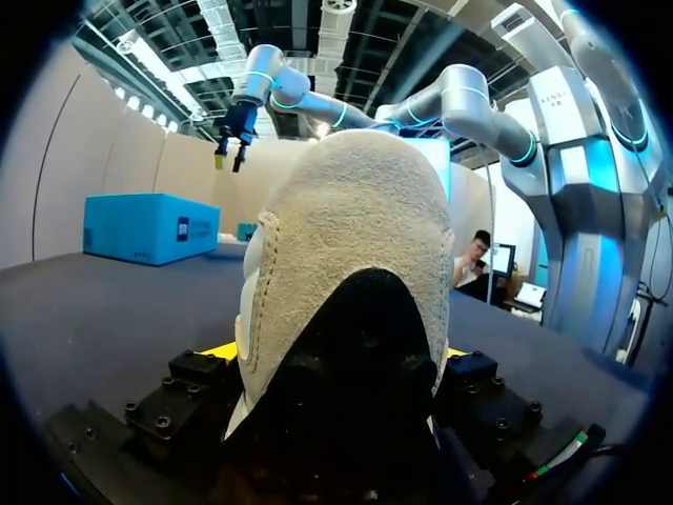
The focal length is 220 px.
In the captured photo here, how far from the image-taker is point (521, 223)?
7.082 feet

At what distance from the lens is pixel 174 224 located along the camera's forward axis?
37.6 centimetres

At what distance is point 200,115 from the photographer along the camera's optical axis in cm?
393.7

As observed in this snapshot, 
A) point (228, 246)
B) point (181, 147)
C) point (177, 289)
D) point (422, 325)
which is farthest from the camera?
point (181, 147)

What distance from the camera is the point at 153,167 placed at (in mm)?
1658

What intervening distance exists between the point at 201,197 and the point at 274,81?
241.1 cm

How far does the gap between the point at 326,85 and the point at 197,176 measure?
373.0 centimetres

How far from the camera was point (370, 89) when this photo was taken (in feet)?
13.311

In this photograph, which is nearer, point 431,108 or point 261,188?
point 431,108

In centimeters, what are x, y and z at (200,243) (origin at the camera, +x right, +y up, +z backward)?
(-37.0, 3.9, -53.2)

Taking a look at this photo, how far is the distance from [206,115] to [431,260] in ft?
20.708

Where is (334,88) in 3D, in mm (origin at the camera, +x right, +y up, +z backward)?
(2, 3866, -4033)

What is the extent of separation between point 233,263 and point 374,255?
494 millimetres

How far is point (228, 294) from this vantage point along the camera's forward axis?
0.269 m

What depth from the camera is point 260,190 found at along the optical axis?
2388 mm

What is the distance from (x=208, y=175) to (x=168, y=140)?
0.734m

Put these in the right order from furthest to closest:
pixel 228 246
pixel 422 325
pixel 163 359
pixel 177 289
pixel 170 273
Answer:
pixel 228 246 → pixel 170 273 → pixel 177 289 → pixel 163 359 → pixel 422 325

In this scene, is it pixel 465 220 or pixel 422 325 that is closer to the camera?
pixel 422 325

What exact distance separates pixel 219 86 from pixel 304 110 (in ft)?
15.966

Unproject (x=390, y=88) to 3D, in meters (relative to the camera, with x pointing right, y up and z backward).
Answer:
(1.177, 3.560, -3.597)

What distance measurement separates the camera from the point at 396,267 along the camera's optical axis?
0.063 m

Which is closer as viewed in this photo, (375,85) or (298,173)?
(298,173)

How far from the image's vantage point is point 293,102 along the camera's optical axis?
54.0 cm
